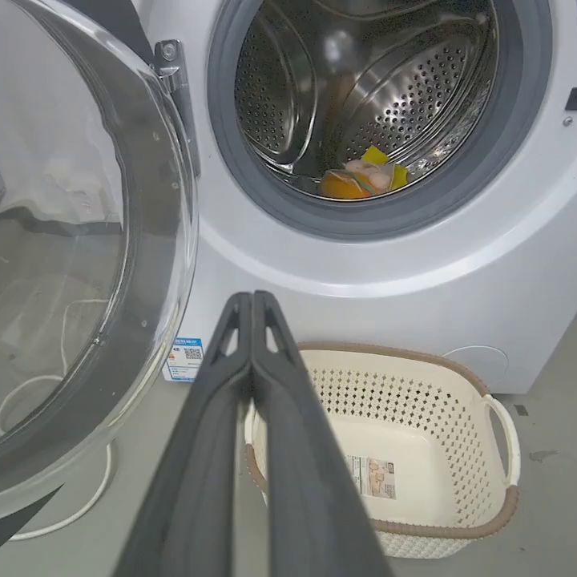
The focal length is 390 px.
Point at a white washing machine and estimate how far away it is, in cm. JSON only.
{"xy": [446, 267], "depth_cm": 51.4}
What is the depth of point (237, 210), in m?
0.500
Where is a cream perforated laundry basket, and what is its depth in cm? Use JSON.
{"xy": [407, 403], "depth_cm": 60.8}
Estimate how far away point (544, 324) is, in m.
0.540
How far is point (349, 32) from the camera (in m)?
0.691
